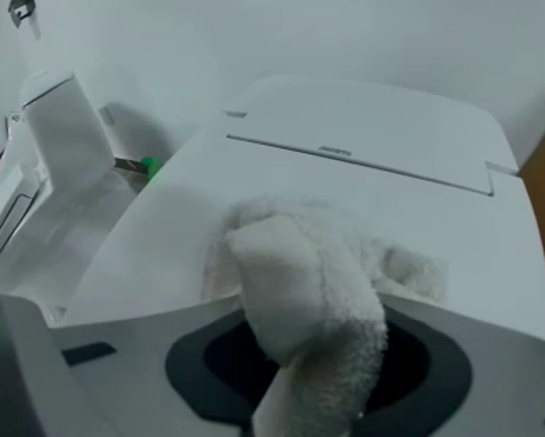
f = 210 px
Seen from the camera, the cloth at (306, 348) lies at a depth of 8 centimetres.
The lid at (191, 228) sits 18 centimetres from the camera.
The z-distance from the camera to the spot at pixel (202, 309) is 9 centimetres.
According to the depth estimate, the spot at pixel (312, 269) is 8 centimetres from the camera.
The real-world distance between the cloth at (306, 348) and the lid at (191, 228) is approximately 14 centimetres.
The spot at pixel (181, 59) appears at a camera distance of 46 centimetres.
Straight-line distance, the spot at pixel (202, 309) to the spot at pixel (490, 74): 52 centimetres.
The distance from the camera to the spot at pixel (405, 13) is 20 centimetres.
